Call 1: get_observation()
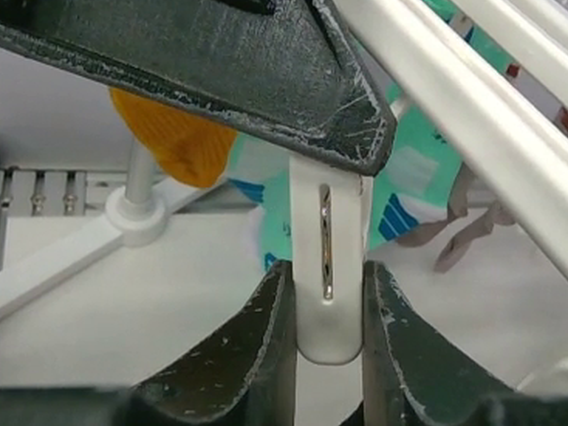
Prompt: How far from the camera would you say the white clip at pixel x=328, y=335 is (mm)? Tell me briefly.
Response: Looks like 129 millimetres.

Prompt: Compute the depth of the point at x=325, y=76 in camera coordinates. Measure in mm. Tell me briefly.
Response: It's 116 millimetres away.

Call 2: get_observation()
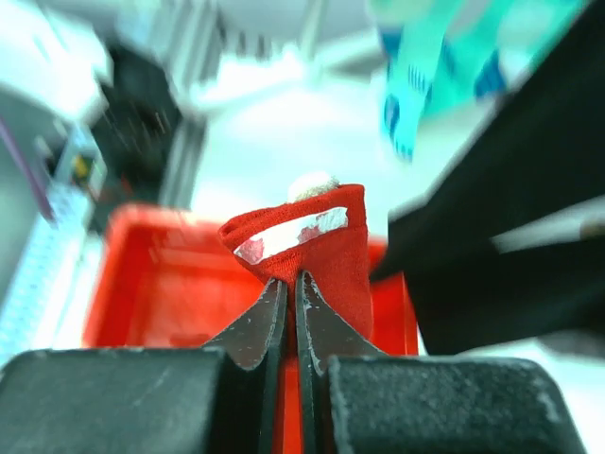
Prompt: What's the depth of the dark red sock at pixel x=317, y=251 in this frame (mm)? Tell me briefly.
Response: 141 millimetres, roughly.

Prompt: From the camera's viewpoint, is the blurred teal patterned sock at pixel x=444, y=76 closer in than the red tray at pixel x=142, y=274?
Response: No.

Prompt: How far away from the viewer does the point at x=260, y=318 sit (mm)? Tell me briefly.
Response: The depth is 96 millimetres.

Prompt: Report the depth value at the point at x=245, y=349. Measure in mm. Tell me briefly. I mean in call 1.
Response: Its depth is about 93 millimetres.

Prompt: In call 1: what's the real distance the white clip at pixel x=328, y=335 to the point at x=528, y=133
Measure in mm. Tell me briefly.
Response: They're about 58 millimetres apart.

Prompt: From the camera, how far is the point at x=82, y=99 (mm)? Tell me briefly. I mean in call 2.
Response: The point at x=82, y=99 sits about 305 millimetres away.

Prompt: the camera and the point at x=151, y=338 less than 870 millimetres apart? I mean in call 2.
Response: Yes.

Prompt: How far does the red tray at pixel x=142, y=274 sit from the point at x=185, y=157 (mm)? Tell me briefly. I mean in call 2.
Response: The distance is about 158 millimetres.

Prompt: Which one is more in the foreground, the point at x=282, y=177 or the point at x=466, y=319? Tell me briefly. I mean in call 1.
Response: the point at x=282, y=177

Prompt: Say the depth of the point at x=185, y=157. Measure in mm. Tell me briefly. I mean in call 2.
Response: Close to 461 millimetres.

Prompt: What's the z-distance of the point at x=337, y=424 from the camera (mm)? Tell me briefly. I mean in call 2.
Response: Maybe 31 millimetres.

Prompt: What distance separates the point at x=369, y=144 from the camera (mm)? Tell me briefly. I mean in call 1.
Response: The camera is 117 millimetres from the point at x=369, y=144.

